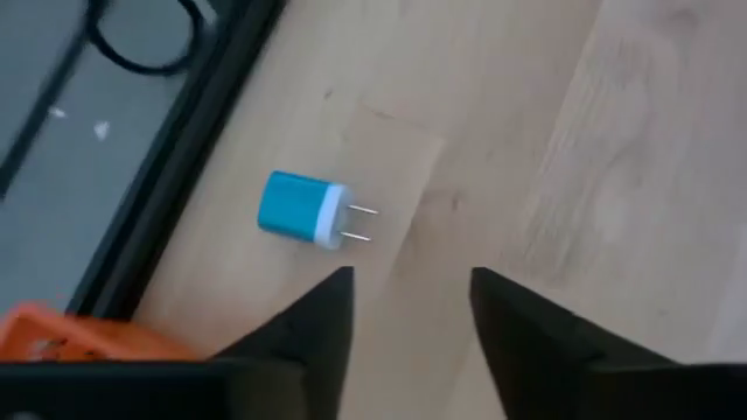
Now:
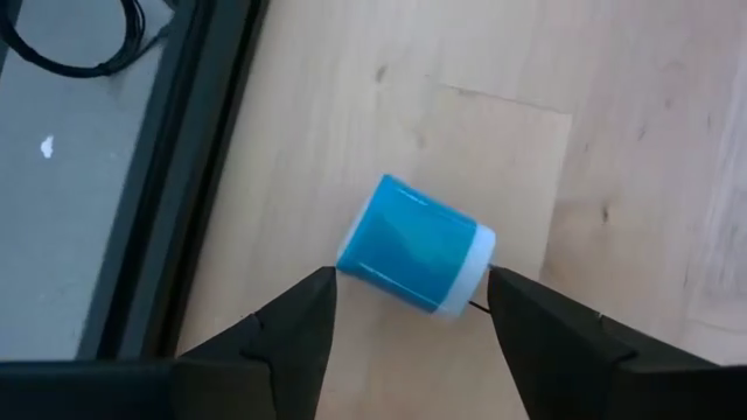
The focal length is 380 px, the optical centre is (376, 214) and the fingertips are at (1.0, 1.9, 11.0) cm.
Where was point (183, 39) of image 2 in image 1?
[209, 56]
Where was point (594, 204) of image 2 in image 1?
[448, 196]
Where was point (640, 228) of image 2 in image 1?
[476, 216]
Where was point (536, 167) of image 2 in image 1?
[414, 167]
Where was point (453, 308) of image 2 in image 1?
[323, 237]
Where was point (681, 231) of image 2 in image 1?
[503, 222]
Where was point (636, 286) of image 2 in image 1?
[467, 254]
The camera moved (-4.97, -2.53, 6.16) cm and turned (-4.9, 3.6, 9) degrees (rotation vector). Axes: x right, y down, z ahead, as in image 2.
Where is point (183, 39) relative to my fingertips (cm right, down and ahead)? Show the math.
Match in image 1: (209, 56)
Lens distortion: small, but the parallax is too slight for a reliable depth
Estimated depth: about 11.4 cm
Right of the camera = (x - centre x) * depth / focal length = (183 - 376) * 11.4 / 380 = -5.8 cm
Down from the camera = (y - centre y) * depth / focal length = (39 - 214) * 11.4 / 380 = -5.2 cm
Offset = (right, down, depth) - fingertips = (-5.8, -5.2, 11.4) - (1.0, 1.9, 11.0) = (-6.8, -7.1, 0.4) cm
Would closing now pinch that exact spot? no
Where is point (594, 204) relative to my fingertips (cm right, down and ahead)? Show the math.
Match in image 1: (448, 196)
Lens distortion: small
With the camera's turn undone = (448, 196) rotated by (4.9, -3.6, -9) degrees = (418, 154)
Shift in x = 418 - 594 = -176 px
Pixels from centre = 418 - 376 = 42 px
Depth = (focal length * move right - pixels from centre * move ahead) / shift = (380 * (-4.97) - 42 * 6.16) / (-176) = (-1888.6 - 258.72) / (-176) = -2147.32 / (-176) = 12.2 cm
Right of the camera = (x - centre x) * depth / focal length = (594 - 376) * 12.2 / 380 = 7.0 cm
Down from the camera = (y - centre y) * depth / focal length = (204 - 214) * 12.2 / 380 = -0.3 cm
Offset = (right, down, depth) - fingertips = (7.0, -0.3, 12.2) - (1.0, 1.9, 11.0) = (6.0, -2.2, 1.2) cm
Would closing now pinch that exact spot? no
